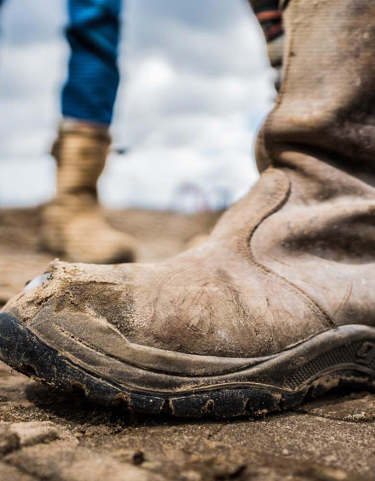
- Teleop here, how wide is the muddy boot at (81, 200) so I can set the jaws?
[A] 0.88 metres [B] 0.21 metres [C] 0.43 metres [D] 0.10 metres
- D
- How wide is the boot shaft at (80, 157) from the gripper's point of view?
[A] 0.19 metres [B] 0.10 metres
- B
